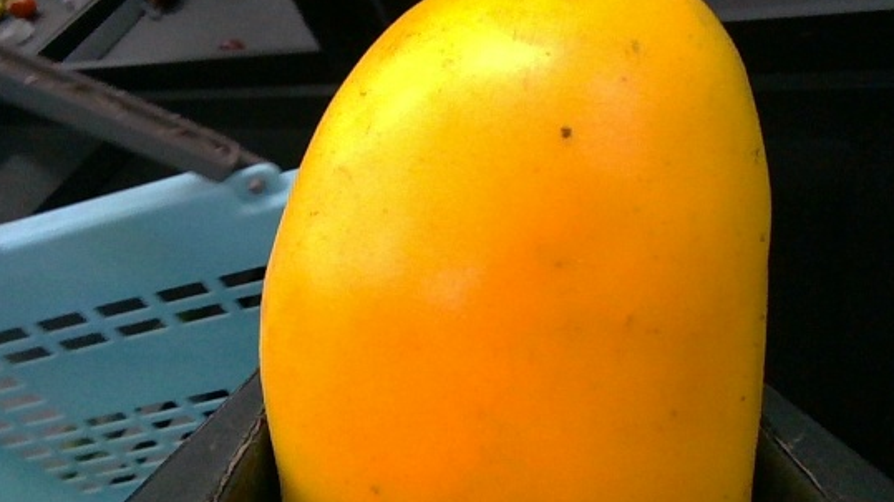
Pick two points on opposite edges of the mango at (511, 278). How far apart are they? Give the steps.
True size ≈ 5.8 cm
Opposite edges: (266, 278), (767, 278)
Size in pixels = 767 - 266 = 501 px
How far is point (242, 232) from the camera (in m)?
0.252
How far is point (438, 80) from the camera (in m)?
0.070
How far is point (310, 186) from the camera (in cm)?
7.6
